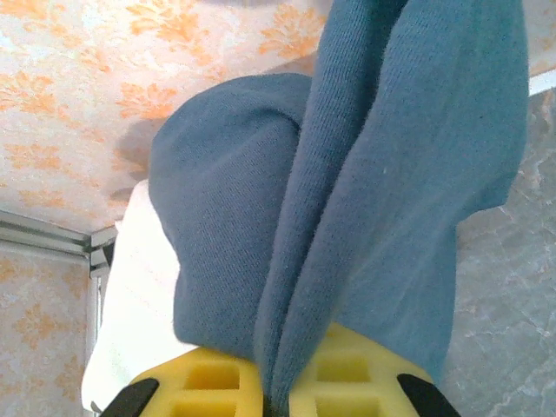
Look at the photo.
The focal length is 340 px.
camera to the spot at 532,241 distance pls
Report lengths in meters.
0.300 meters

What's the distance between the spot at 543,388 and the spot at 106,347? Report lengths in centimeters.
34.6 centimeters

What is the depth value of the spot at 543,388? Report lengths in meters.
0.269 meters

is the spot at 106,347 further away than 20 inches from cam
no

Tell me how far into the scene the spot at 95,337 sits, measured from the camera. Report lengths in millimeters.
476 millimeters

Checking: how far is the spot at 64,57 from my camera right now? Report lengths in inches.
9.8 inches

